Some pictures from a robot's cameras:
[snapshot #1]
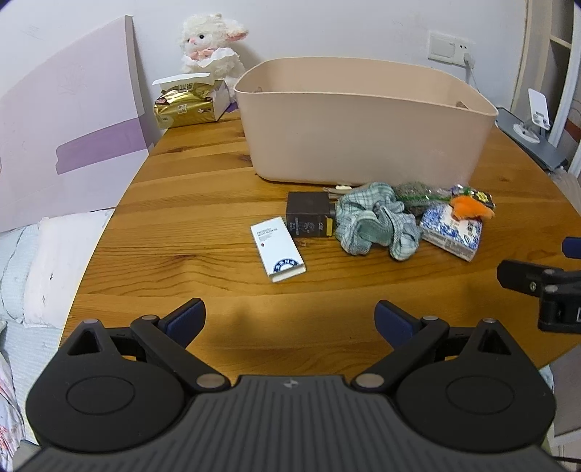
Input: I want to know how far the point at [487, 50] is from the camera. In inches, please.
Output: About 20.5 inches.
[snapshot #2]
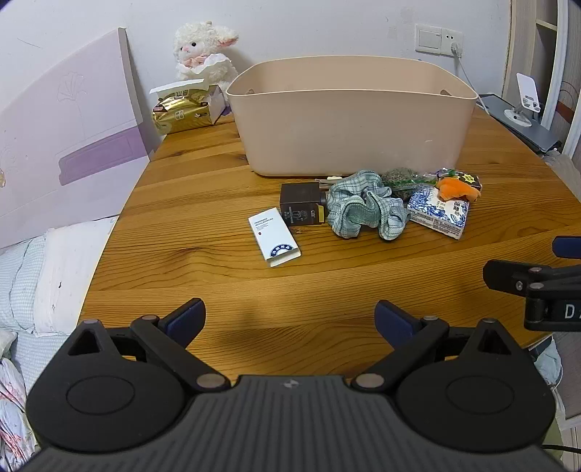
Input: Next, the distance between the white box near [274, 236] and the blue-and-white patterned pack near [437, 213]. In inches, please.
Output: About 6.5 inches.
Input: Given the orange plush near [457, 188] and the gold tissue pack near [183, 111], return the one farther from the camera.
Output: The gold tissue pack.
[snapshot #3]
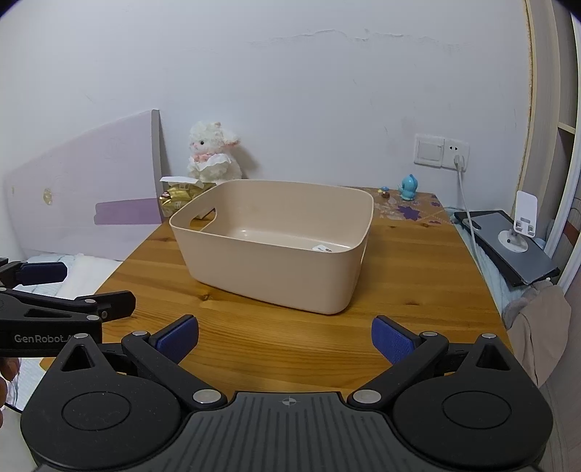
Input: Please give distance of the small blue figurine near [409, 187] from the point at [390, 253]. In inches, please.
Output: About 10.9 inches.
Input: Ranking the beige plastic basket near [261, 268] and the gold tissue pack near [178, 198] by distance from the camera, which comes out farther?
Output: The gold tissue pack.
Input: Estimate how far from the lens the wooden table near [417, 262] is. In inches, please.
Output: About 18.4 inches.
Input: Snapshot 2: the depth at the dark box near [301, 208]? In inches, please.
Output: About 10.4 inches.
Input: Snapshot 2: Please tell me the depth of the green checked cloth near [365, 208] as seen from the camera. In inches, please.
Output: About 9.1 inches.
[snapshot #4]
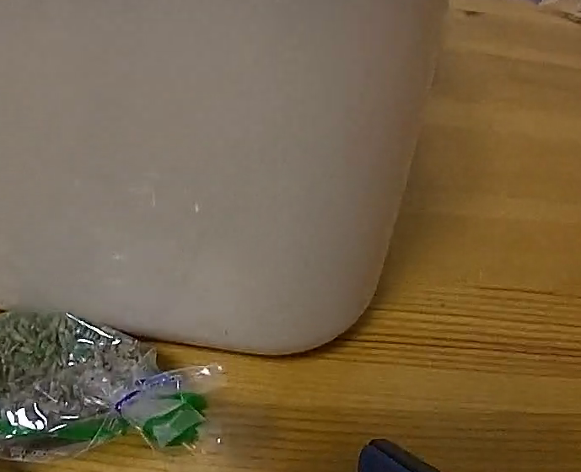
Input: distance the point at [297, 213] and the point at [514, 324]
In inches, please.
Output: About 4.1 inches.
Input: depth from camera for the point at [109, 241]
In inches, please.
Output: About 5.6 inches.
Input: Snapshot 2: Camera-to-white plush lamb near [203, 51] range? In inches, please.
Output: About 19.1 inches.
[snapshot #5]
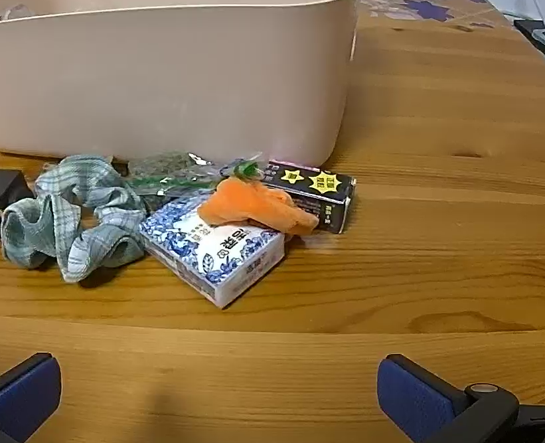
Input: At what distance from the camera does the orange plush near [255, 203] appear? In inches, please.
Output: About 9.5 inches.
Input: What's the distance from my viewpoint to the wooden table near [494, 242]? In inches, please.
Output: About 10.7 inches.
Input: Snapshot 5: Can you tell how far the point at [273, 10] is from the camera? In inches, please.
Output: About 8.8 inches.
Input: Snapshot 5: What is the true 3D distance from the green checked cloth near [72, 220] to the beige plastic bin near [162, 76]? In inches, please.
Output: About 3.6 inches.
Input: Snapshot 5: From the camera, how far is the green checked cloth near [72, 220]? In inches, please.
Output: About 9.5 inches.
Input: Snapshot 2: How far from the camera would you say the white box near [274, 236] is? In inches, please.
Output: About 10.1 inches.
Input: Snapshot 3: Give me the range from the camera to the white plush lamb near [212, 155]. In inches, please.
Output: About 27.0 inches.
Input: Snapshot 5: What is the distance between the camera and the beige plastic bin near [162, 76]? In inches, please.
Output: About 10.3 inches.
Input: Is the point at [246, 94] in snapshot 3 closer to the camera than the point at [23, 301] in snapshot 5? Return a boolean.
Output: False
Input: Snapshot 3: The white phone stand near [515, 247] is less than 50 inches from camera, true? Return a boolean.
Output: True
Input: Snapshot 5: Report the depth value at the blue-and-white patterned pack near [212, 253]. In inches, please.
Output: About 9.4 inches.
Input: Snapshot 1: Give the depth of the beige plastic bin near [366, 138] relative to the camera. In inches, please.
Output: About 9.7 inches.
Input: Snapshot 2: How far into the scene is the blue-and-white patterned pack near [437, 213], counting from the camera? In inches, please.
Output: About 9.6 inches.
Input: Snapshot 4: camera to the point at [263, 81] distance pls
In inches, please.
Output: About 4.2 inches.
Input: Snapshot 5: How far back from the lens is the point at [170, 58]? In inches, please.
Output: About 9.9 inches.
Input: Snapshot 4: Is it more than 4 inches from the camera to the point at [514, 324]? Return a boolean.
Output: True
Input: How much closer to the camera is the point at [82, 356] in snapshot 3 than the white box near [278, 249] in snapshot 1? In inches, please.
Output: 6.6 inches.
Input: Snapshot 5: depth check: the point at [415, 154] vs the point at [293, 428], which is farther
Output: The point at [415, 154].
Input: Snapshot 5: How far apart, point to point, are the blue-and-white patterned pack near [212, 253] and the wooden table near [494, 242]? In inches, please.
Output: About 6.4 inches.
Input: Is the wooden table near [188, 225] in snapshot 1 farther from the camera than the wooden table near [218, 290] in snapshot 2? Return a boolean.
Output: True
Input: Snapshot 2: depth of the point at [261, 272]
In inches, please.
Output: About 9.8 inches.
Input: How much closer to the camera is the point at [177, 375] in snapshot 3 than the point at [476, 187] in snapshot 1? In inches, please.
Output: 9.6 inches.
